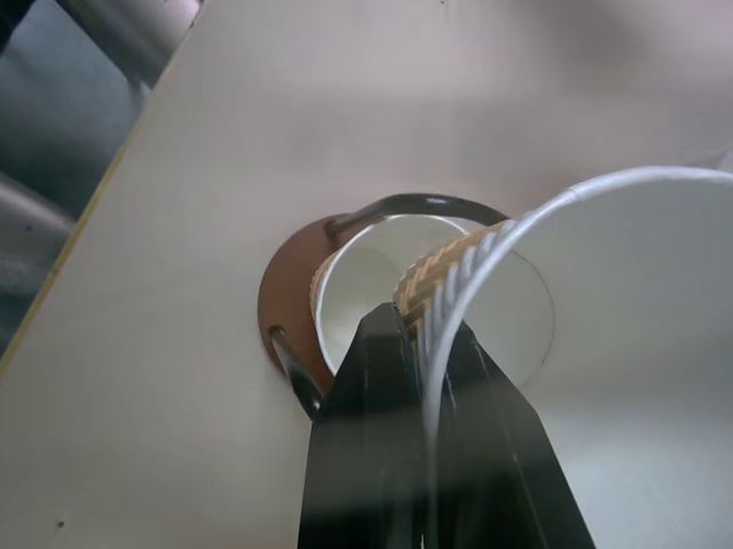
Estimate how far from the lens the spot at (88, 302) is. I need it in cm. Number only.
22.4
Estimate how far from the lens the spot at (549, 297) is. I need it in cm. Number only.
12.6
Estimate how far from the lens the spot at (378, 317) is. I need it in cm. Number only.
7.8
Estimate how far from the lens the spot at (550, 363) is. I need it in cm. Number only.
13.2
